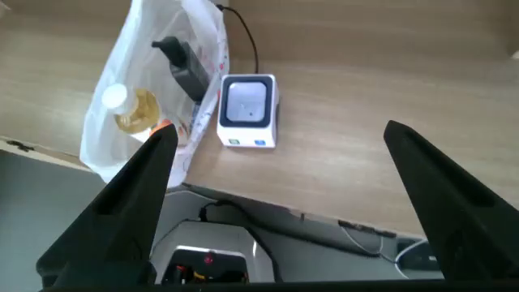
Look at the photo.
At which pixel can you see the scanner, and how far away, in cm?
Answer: (246, 109), 43.6 centimeters
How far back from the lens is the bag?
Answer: 42.5 centimeters
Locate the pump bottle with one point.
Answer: (186, 66)
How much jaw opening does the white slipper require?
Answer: The camera can't see the white slipper from here.
